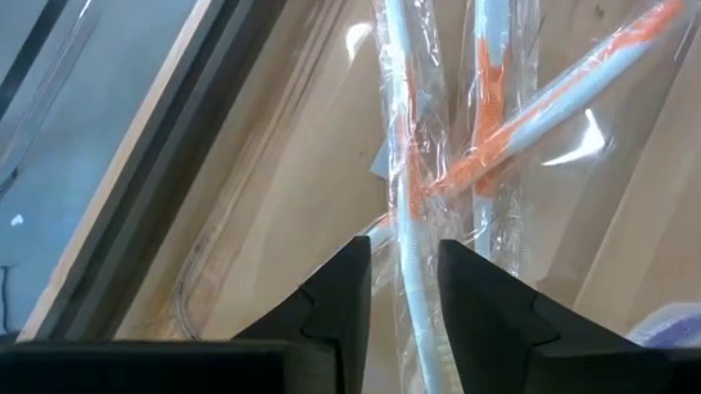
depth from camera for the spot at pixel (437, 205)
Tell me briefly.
The z-distance from the camera to the spot at pixel (437, 205) is 15.0 centimeters.
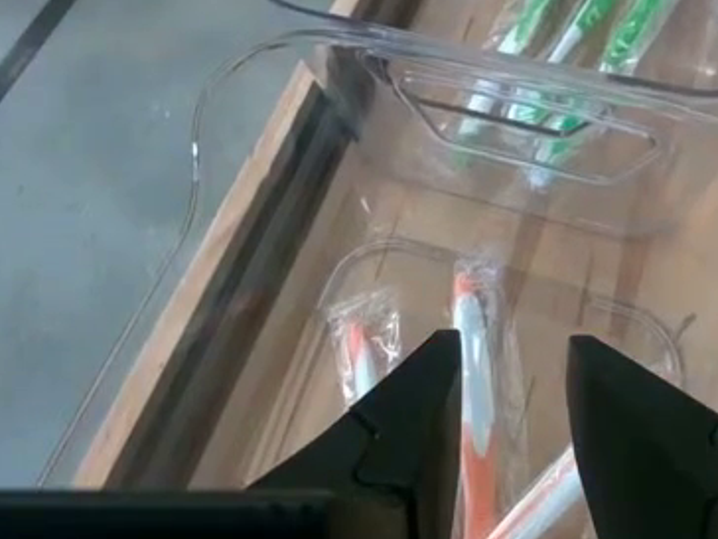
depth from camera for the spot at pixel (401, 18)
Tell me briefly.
The z-distance from the camera to the spot at pixel (401, 18) is 31.0 centimeters.
